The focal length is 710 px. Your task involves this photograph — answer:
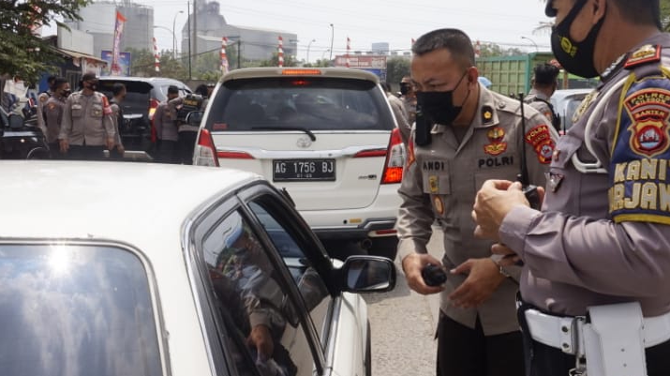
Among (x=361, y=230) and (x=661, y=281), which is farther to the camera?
(x=361, y=230)

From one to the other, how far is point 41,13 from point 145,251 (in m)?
17.9

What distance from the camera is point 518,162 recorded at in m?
2.52

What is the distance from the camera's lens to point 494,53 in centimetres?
5487

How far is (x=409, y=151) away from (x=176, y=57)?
75.4m

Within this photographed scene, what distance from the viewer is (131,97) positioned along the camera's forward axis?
15.7 metres

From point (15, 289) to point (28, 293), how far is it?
0.03 m

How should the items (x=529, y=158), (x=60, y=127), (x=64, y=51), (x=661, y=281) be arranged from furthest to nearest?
(x=64, y=51) > (x=60, y=127) > (x=529, y=158) > (x=661, y=281)

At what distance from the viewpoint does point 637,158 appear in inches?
54.7

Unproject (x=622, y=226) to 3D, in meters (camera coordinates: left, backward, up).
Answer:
(-0.57, -1.40, -0.08)

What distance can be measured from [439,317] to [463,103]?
796 mm

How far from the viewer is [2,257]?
132cm

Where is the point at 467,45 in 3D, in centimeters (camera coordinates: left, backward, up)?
(-49, -260, 53)

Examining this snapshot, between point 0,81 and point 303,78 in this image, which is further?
point 0,81

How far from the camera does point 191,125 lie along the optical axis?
12052mm

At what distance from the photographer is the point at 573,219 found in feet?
4.99

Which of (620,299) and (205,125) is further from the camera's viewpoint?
(205,125)

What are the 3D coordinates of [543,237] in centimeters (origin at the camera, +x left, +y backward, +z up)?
(-45, -153, -11)

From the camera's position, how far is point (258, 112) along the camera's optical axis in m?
5.75

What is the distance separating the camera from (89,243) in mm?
1331

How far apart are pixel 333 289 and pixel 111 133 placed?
7.90 m

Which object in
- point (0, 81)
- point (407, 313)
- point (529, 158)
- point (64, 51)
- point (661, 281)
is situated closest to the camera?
point (661, 281)

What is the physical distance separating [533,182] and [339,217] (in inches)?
126
